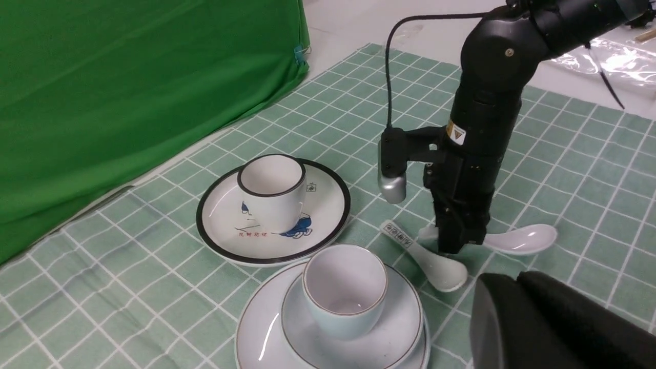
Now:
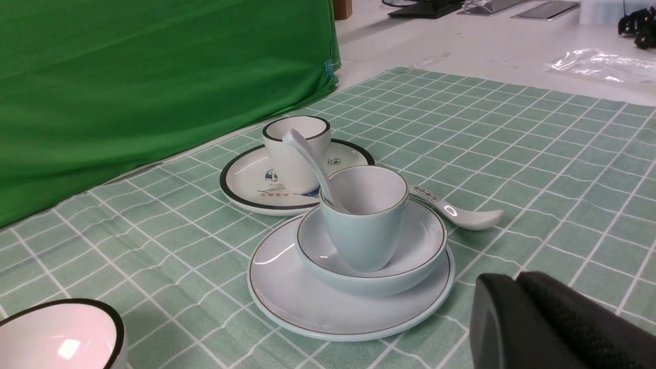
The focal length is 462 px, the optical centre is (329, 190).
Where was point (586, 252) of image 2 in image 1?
hidden
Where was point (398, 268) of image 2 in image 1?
[379, 336]
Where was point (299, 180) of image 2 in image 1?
[276, 223]
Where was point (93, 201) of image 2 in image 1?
[68, 243]
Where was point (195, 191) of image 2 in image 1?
[171, 227]
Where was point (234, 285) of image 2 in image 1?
[223, 355]
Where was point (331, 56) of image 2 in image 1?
[301, 40]
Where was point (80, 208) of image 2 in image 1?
[56, 254]
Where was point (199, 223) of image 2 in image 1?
[179, 271]
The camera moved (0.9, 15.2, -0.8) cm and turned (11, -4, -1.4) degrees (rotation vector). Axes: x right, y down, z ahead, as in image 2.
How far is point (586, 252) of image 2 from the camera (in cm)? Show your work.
In image 1: hidden, so can't triangulate
Estimated depth ≈ 42.8 cm
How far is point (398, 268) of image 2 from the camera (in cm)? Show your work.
In image 1: (379, 336)
Lens distortion: small
With the camera's turn undone = (379, 336) rotated by (-11, 4, 1.4) degrees = (413, 445)
Parallax in y = 445 - 268 = 177 px
Pixels from centre = 445 - 190 = 255 px
Depth = (focal length * move down - pixels from centre * move ahead) / parallax = (462 * 15.2 - 255 * (-0.8)) / 177 = (7022.4 - (-204)) / 177 = 7226.4 / 177 = 40.8 cm
